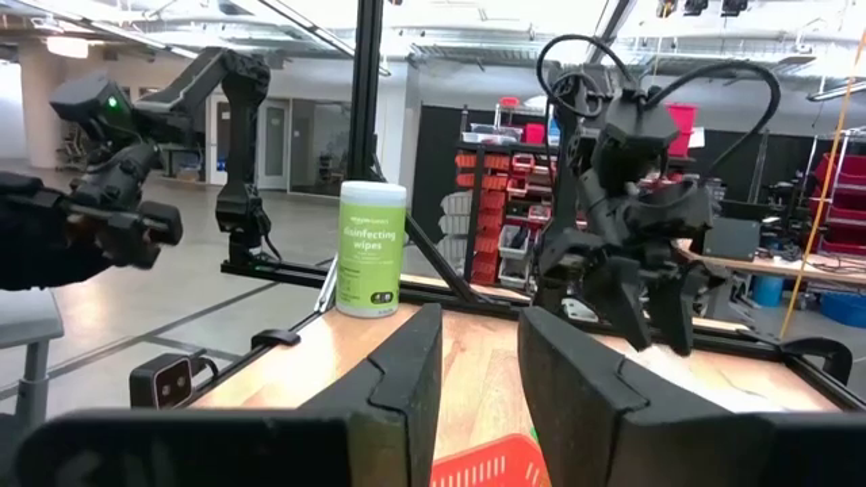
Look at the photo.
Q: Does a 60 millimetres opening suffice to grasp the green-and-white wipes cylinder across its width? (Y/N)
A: N.
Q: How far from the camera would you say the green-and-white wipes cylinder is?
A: Depth: 680 millimetres.
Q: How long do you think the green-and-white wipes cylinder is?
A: It's about 214 millimetres long.
